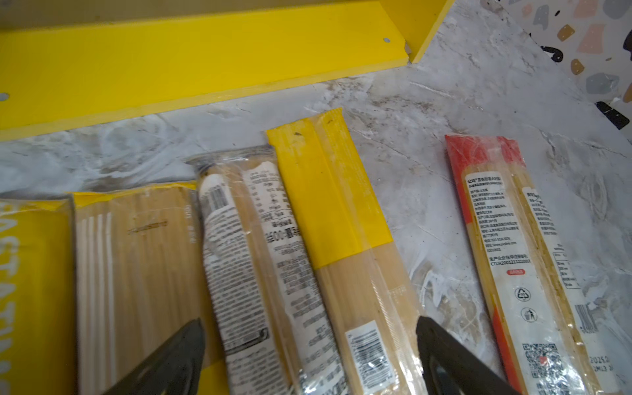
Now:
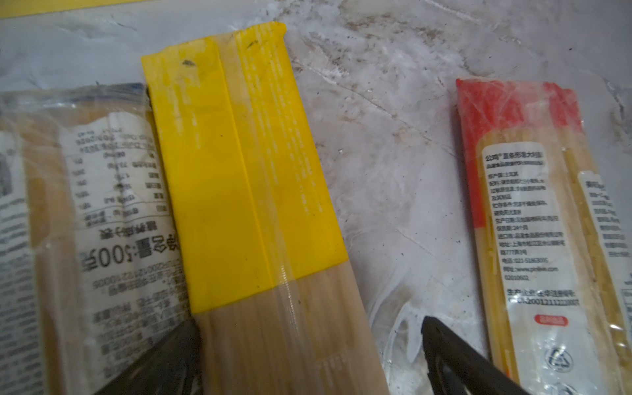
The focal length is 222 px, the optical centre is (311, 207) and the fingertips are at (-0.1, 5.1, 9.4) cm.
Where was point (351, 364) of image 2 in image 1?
[406, 293]
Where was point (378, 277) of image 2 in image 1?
[410, 255]
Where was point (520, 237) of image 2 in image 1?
[493, 226]
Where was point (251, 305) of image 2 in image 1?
[349, 261]
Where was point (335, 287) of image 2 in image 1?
[391, 253]
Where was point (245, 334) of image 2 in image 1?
[349, 276]
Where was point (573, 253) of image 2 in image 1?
[524, 233]
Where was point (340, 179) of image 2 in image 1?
[380, 197]
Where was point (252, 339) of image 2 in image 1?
[353, 279]
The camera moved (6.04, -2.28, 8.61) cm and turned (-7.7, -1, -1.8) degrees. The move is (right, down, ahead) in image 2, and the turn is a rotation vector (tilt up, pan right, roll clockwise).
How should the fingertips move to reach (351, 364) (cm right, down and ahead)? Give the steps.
Match in image 1: (406, 293)
Lens distortion: small
With the camera's turn undone = (406, 293) rotated by (7.7, 1, 1.8) degrees = (404, 264)
Disparity in y = 264 − 364 = -100 px
Pixels from centre = 264 − 207 = 57 px
Depth = (focal length × move down − pixels from centre × move ahead) ÷ disparity = (222 × (-2.28) − 57 × 8.61) ÷ (-100) = (-506.16 − 490.77) ÷ (-100) = -996.93 ÷ (-100) = 10.0 cm
Right of the camera ≈ 1.8 cm
Down from the camera ≈ 6.6 cm
Offset = (right, down, depth) − fingertips = (1.8, 6.6, 10.0) − (-0.1, 5.1, 9.4) = (1.9, 1.5, 0.6) cm
Between the fingers? maybe
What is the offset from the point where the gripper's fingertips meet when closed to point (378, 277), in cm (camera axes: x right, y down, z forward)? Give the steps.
Match in image 1: (410, 255)
Lens distortion: small
With the camera's turn undone = (410, 255) rotated by (7.7, 1, 1.8) degrees = (412, 228)
Disparity in y = 228 − 277 = -49 px
Pixels from centre = 228 − 207 = 21 px
Depth = (focal length × move down − pixels from centre × move ahead) ÷ disparity = (222 × (-2.28) − 21 × 8.61) ÷ (-49) = (-506.16 − 180.81) ÷ (-49) = -686.97 ÷ (-49) = 14.0 cm
Right of the camera ≈ 4.2 cm
Down from the camera ≈ 4.1 cm
Offset = (right, down, depth) − fingertips = (4.2, 4.1, 14.0) − (-0.1, 5.1, 9.4) = (4.3, -1.0, 4.6) cm
Between the fingers? no
